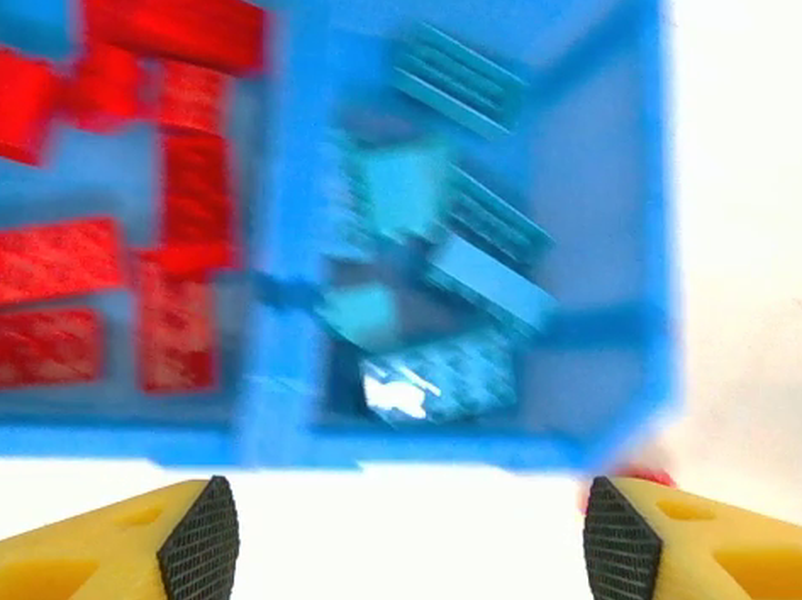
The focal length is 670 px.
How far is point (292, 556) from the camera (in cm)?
31.7
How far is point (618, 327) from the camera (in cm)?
28.1
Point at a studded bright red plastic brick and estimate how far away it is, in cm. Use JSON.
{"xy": [34, 348], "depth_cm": 27.8}
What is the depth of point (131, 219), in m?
0.315
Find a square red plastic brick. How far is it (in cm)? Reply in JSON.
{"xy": [4, 107], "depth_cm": 28.1}
